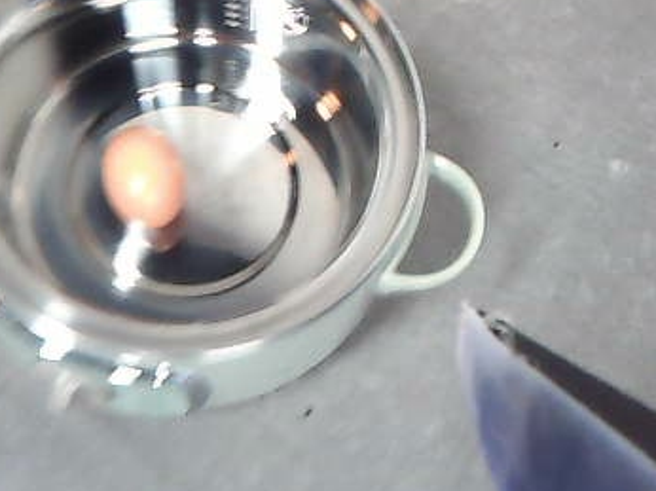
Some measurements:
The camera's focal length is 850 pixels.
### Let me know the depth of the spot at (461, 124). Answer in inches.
The spot at (461, 124) sits about 21.9 in away.

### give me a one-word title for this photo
egg

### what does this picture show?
it shows an egg inside an open, shiny metal pot on a grey surface, with part of a gripper at the lower right.

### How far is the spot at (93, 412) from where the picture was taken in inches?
Around 18.7 in.

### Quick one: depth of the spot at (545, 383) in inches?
Maybe 4.4 in.

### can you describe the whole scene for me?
a shiny metal pot with a pale green outside and a loop handle sits on a grey surface, with a single brownish-orange egg inside. a bluish-purple gripper tip with a dark edge pokes in from the lower right. the image is a bit blurry and there are bright reflections on the metal.

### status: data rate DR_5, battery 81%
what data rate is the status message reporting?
DR_5

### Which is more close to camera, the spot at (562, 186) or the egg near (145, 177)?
The egg near (145, 177).

